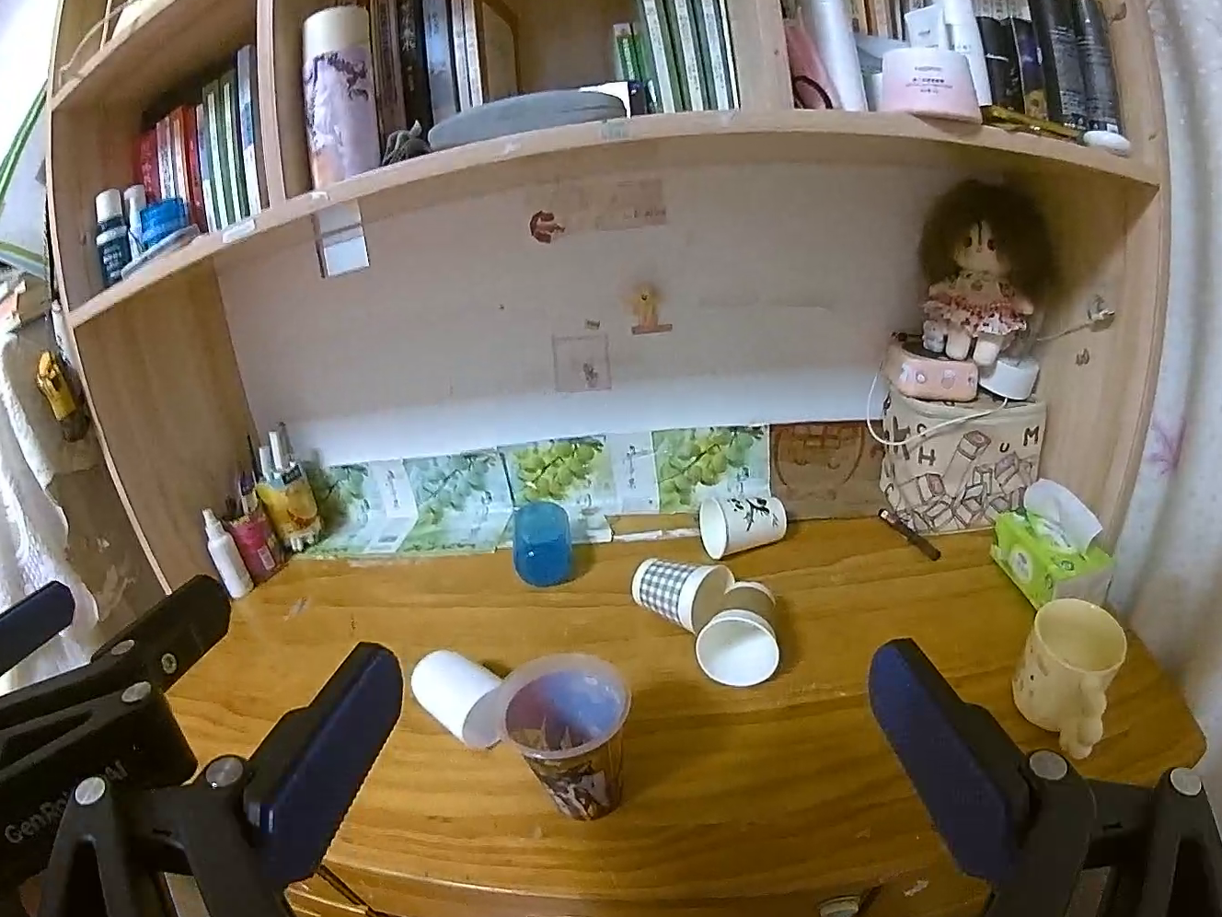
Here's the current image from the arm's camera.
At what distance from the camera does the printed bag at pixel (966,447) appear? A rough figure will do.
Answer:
About 582 millimetres.
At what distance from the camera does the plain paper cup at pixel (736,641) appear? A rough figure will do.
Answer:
About 471 millimetres.
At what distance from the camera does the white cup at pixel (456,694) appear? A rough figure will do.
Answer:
About 427 millimetres.
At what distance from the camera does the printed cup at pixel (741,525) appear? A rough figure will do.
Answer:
About 626 millimetres.
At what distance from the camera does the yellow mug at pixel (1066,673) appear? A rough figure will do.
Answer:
About 323 millimetres.
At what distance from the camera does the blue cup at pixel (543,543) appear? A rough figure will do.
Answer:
About 627 millimetres.
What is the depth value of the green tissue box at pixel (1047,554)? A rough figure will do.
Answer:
About 465 millimetres.
